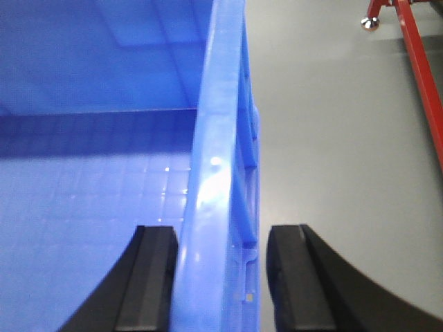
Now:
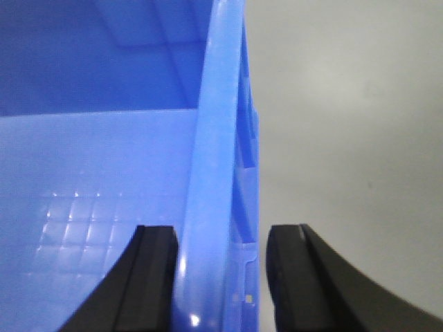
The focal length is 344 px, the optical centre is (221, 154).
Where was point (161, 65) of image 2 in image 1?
[161, 66]
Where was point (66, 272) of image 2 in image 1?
[66, 272]
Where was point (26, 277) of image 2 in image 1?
[26, 277]
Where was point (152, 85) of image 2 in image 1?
[152, 86]
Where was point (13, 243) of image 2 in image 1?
[13, 243]
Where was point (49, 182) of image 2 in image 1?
[49, 183]
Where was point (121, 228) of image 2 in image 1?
[121, 229]
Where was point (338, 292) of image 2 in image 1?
on the gripper
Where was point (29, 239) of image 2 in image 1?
[29, 239]
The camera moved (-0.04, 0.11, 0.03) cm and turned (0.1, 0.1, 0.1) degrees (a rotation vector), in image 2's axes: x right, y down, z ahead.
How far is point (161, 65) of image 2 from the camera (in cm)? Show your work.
Match in image 1: (161, 66)
Lens distortion: small
With the camera's turn undone = (161, 66) rotated by (-0.1, -0.1, -0.1) degrees = (160, 67)
Shift in y = 67 - 65 = 2 px, too small to triangulate
Depth by eye: about 27.2 cm
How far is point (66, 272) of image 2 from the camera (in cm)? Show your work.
Match in image 1: (66, 272)
Lens distortion: small
With the camera's turn undone = (66, 272) rotated by (-0.1, -0.1, -0.1) degrees = (65, 273)
Shift in x = 65 - 66 = -1 px, too small to triangulate
Depth by eye: about 27.8 cm
